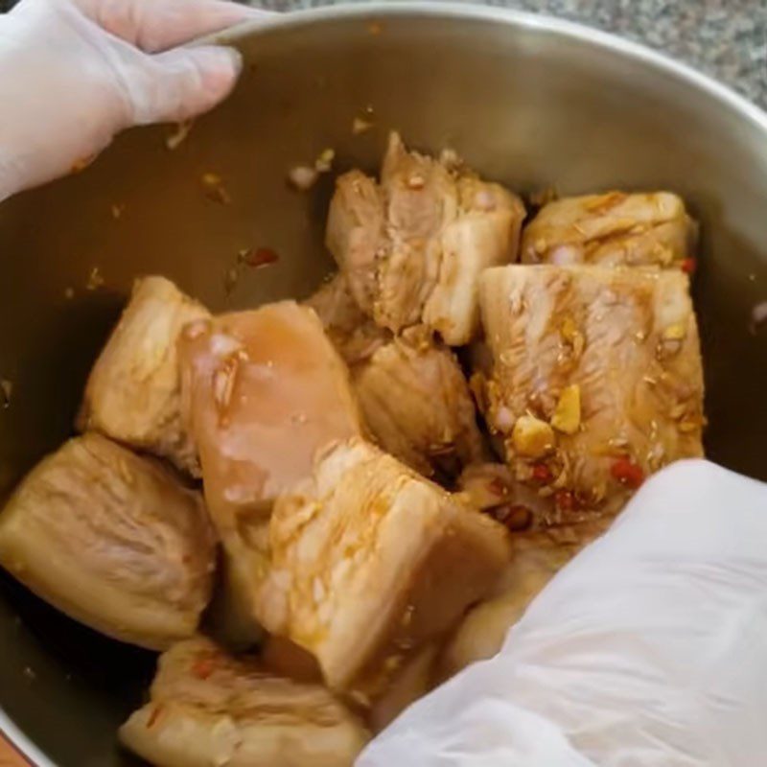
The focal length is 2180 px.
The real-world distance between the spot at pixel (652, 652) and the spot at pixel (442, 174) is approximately 0.166 metres.
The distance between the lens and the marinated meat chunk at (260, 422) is 0.524 metres.
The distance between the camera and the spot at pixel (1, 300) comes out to 0.549 metres.
